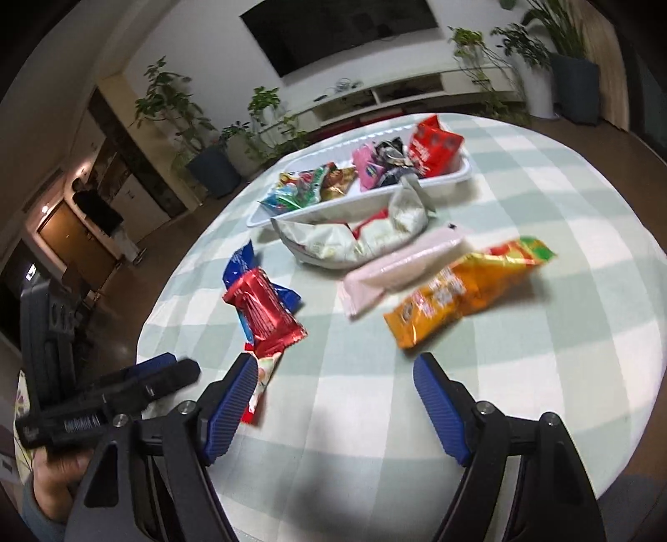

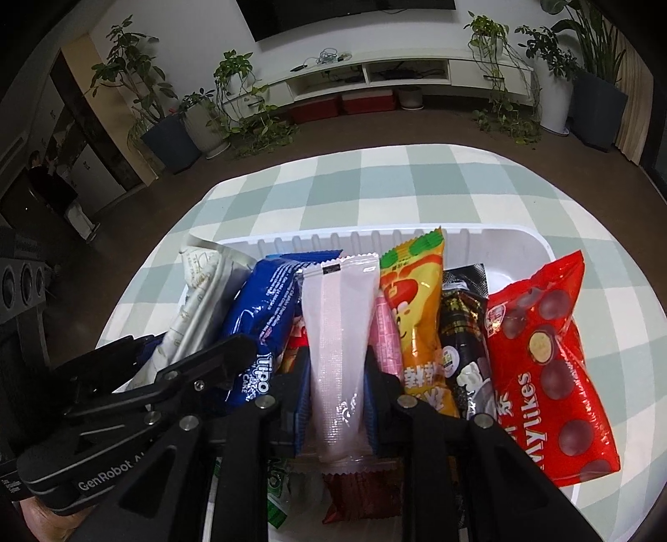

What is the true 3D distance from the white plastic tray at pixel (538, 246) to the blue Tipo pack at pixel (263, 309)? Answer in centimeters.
18.1
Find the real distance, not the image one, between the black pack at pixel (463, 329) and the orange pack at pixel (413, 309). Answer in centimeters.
3.1
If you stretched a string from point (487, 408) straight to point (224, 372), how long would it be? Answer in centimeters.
12.4
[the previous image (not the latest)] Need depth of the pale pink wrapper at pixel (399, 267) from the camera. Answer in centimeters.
18.6
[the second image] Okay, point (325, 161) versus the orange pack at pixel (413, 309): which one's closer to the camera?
orange pack at pixel (413, 309)
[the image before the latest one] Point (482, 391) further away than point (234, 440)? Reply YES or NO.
NO.
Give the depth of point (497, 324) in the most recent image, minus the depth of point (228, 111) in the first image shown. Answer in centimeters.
-170.5
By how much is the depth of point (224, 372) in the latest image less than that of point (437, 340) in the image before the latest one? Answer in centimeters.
4.5
